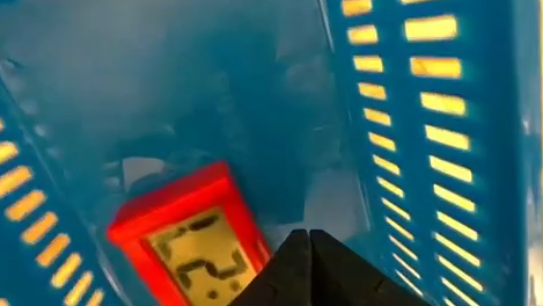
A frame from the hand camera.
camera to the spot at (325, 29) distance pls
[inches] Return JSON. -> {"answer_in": 4.2}
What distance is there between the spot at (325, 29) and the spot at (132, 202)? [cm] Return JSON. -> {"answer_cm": 8.0}
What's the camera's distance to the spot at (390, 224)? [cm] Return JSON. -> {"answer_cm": 12.0}
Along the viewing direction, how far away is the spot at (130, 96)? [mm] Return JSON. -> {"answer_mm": 109}
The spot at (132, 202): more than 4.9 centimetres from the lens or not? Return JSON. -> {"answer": true}
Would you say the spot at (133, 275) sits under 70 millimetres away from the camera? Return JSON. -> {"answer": false}
